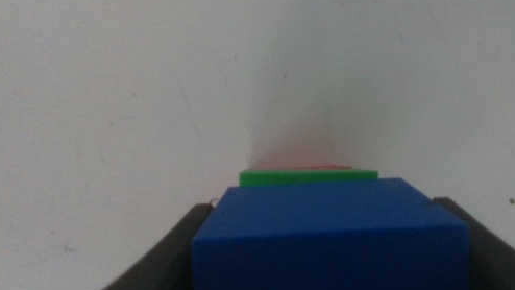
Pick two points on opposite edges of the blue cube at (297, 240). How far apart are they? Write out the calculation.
Real size ≈ 5.5 cm
Endpoints: (192, 240), (468, 240)
Size in the image = 468 - 192 = 276 px
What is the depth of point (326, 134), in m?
0.267
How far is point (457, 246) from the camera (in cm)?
9.6
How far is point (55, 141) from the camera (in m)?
0.249
